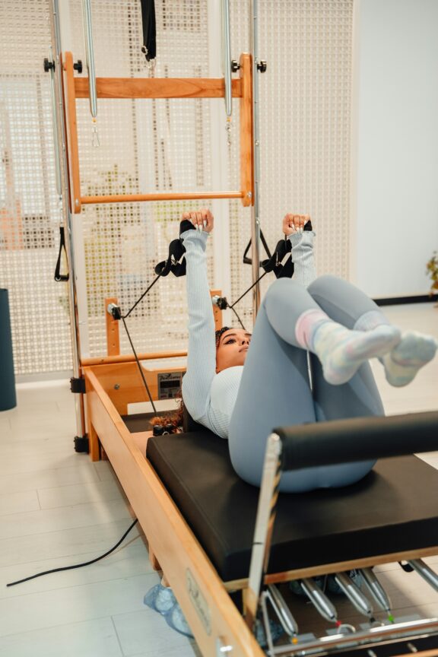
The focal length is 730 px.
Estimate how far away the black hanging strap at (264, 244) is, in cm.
315.8
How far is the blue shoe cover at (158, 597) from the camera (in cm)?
203.7
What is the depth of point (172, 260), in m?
2.60
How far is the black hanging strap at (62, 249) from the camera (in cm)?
318.8
